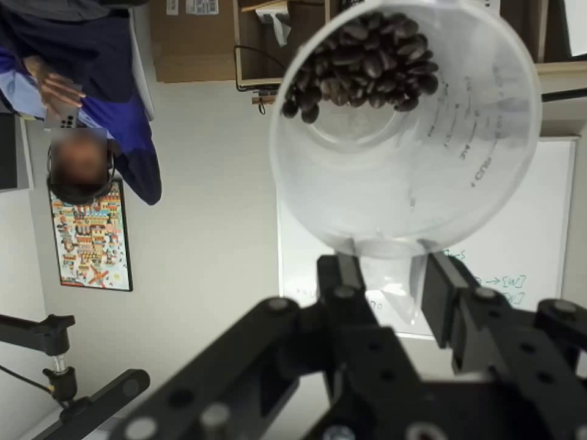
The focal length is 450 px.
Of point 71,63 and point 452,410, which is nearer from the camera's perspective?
point 452,410

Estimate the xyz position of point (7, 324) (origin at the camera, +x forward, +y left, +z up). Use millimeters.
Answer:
(523, 329, -121)

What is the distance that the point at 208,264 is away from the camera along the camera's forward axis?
2.205m

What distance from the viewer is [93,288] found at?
241.3cm

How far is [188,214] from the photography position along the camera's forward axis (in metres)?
2.165

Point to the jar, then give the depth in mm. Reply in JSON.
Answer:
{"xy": [405, 165], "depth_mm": 177}

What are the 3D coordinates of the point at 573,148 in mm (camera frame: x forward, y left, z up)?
(1611, -1018, 259)

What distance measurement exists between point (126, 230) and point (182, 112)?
0.667 metres

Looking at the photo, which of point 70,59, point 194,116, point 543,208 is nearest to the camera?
point 70,59

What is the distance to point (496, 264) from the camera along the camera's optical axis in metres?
1.782

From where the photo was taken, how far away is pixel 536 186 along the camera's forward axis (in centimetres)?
166.6

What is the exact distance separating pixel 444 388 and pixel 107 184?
5.363 ft

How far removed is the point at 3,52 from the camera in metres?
1.236

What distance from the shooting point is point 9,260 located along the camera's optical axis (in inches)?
88.01

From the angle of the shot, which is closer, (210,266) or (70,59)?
(70,59)

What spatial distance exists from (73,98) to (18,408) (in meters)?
2.005

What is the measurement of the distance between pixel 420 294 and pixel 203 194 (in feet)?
6.629

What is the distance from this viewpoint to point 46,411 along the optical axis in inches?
105.34
